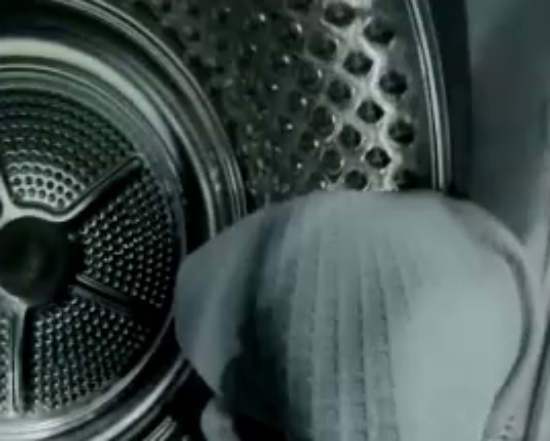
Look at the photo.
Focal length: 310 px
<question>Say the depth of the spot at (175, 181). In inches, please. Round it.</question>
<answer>17 in</answer>
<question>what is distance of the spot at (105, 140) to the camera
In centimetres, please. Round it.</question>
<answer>38 cm</answer>
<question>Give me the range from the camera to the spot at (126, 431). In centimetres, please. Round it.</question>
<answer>33 cm</answer>
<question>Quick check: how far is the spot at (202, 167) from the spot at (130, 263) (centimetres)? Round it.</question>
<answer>16 cm</answer>
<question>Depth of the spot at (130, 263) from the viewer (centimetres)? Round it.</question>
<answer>40 cm</answer>
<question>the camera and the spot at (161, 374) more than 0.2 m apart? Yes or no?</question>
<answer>Yes</answer>
